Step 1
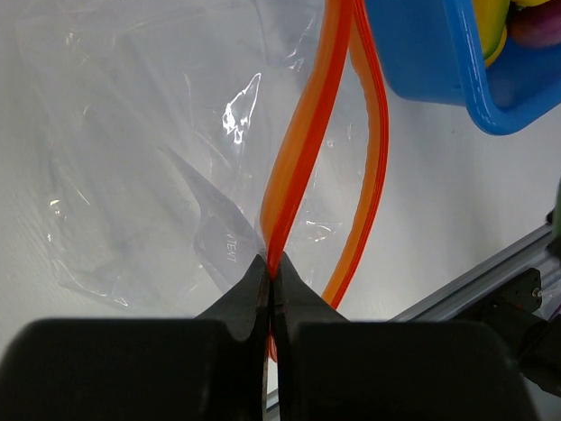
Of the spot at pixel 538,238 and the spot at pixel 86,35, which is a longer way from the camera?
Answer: In terms of distance to the camera, between the spot at pixel 538,238 and the spot at pixel 86,35 the larger belongs to the spot at pixel 538,238.
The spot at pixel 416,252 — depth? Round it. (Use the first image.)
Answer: Judging by eye, the spot at pixel 416,252 is 0.41 meters from the camera.
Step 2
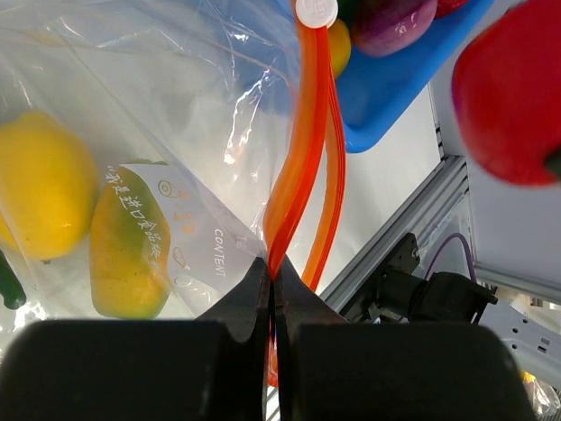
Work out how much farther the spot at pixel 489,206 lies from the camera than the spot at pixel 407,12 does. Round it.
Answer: Subtracting the depth of the spot at pixel 407,12 from that of the spot at pixel 489,206 gives 0.40 meters.
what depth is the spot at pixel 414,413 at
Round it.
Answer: The spot at pixel 414,413 lies at roughly 0.03 meters from the camera.
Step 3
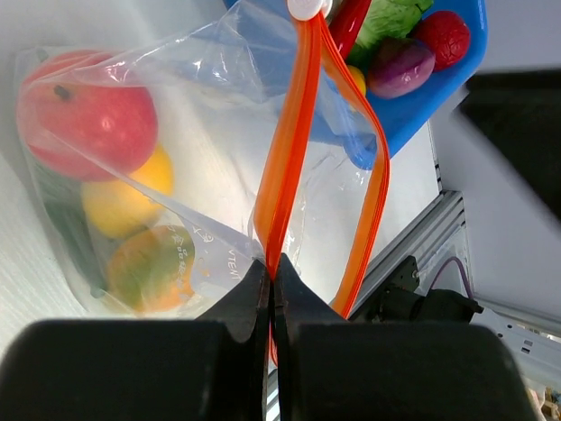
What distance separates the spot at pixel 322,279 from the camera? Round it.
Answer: From where the picture was taken, the spot at pixel 322,279 is about 0.50 meters away.
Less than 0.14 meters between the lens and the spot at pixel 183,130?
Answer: Nope
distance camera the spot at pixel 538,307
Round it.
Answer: From the lens, the spot at pixel 538,307 is about 0.75 meters away.
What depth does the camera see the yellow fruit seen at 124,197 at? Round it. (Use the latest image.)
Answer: The distance from the camera to the yellow fruit seen at 124,197 comes out to 0.29 meters.
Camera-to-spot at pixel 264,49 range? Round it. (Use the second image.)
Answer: From where the picture was taken, the spot at pixel 264,49 is about 0.32 meters away.
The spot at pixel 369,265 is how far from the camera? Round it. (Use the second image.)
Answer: The camera depth at the spot at pixel 369,265 is 0.52 meters.
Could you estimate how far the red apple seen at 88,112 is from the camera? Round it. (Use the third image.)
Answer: The camera depth at the red apple seen at 88,112 is 0.25 meters.
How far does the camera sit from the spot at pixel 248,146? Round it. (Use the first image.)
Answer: The spot at pixel 248,146 is at a depth of 0.31 meters.
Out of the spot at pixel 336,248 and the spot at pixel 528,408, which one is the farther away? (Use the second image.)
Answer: When the spot at pixel 336,248 and the spot at pixel 528,408 are compared by camera distance, the farther is the spot at pixel 336,248.
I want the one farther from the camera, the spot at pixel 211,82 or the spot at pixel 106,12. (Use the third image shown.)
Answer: When the spot at pixel 211,82 and the spot at pixel 106,12 are compared by camera distance, the farther is the spot at pixel 211,82.
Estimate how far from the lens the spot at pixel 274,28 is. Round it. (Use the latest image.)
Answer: Along the camera's viewing axis, the spot at pixel 274,28 is 0.33 meters out.
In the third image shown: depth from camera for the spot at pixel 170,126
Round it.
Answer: The z-distance from the camera to the spot at pixel 170,126 is 0.33 meters.
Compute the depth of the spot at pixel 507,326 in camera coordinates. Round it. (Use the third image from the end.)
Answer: Measured from the camera, the spot at pixel 507,326 is 0.44 meters away.
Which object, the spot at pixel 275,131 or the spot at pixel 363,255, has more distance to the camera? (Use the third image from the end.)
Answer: Comparing how far the spot at pixel 275,131 and the spot at pixel 363,255 are from the camera, the farther is the spot at pixel 363,255.
